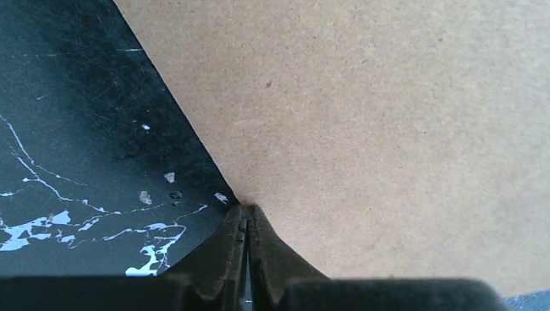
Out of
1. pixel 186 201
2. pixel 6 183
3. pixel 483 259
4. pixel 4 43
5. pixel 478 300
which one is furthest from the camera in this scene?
pixel 483 259

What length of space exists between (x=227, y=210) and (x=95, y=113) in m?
0.065

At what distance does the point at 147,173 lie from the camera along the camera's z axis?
117mm

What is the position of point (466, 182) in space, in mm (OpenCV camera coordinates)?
(92, 13, 181)

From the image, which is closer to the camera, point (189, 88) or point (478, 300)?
point (478, 300)

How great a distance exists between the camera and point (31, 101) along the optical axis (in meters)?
0.088

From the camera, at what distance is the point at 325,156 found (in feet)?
0.462

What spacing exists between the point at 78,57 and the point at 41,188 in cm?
4.4

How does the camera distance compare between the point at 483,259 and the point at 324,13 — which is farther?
the point at 483,259

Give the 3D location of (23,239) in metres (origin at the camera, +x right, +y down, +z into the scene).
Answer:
(-0.083, 0.028, 0.114)

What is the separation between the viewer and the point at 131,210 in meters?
0.124

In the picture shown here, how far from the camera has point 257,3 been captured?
0.317 ft

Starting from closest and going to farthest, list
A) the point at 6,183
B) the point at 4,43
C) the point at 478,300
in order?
the point at 478,300 → the point at 4,43 → the point at 6,183

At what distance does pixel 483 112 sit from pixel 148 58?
0.130m

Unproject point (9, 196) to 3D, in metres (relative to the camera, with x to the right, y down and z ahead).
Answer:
(-0.078, 0.012, 0.102)

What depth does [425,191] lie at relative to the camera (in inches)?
6.89

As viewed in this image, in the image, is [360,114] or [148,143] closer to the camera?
[148,143]

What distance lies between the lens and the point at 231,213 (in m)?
0.127

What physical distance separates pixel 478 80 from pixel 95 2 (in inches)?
5.11

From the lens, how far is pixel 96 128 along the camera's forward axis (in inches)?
3.94

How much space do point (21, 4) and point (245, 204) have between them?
0.316 feet

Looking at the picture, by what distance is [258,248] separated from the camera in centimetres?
9.3

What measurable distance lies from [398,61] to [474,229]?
0.139m
